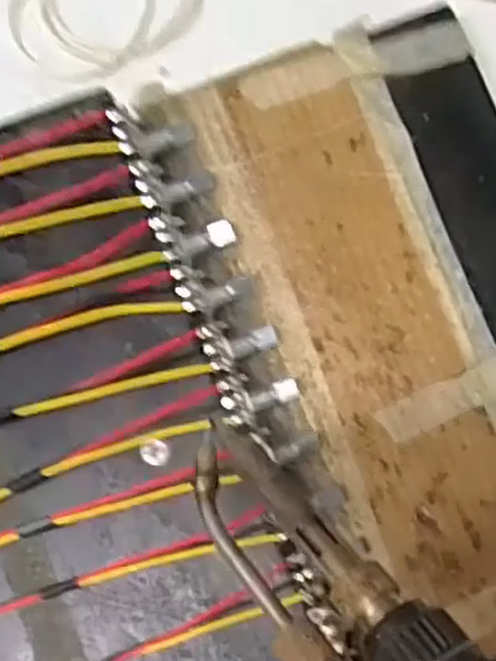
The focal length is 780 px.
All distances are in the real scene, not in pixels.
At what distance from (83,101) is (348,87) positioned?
0.261ft

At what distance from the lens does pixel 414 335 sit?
235 millimetres

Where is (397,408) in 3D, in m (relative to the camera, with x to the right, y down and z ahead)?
(0.045, 0.023, 0.229)

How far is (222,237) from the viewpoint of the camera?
0.24 m

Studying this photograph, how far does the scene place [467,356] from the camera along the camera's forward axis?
23.4cm

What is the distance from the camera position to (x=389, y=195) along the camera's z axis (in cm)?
24.8

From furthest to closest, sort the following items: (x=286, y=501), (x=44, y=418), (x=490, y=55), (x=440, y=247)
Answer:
(x=490, y=55) > (x=440, y=247) > (x=44, y=418) > (x=286, y=501)

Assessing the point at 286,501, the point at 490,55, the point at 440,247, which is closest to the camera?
the point at 286,501

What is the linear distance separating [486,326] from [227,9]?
0.14m

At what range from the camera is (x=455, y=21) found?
0.874 ft

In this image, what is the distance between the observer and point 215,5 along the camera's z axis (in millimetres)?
282

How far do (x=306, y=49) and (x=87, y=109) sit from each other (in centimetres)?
7.1

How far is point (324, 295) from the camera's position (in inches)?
9.45

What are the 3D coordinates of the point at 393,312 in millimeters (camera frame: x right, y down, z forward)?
(44, -5, 238)

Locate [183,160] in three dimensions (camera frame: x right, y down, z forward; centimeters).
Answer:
(-1.8, -4.9, 25.2)

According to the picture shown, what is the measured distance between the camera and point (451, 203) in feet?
0.81

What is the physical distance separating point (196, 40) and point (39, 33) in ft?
0.17

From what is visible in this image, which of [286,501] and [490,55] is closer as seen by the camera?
[286,501]

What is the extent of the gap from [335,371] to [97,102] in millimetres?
102

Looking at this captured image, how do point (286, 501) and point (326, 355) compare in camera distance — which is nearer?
point (286, 501)

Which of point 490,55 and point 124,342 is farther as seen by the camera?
point 490,55

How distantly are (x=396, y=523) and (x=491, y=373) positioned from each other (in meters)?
0.05

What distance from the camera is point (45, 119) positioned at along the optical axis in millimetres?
243
